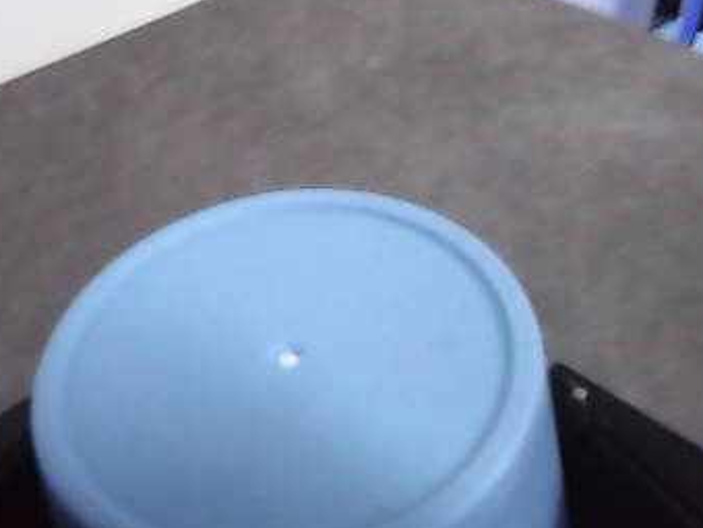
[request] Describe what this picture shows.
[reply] A light blue upside-down cup sits between black gripper jaws, with a grey surface behind it.
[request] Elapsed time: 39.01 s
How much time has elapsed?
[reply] 39.01 s
[request] depth of point (307, 493)
No need to be exact.
[reply] 88 millimetres
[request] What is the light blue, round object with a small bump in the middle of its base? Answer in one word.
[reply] Cup
[request] Tell me the distance from the camera to point (253, 466). No need to be exact.
[reply] 91 millimetres
[request] Am I right that the inverted cup seen at (300, 437) is closer to the camera than point (586, 179), or not?
[reply] yes
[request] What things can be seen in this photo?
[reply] Blue cup, black gripper jaws, grey surface
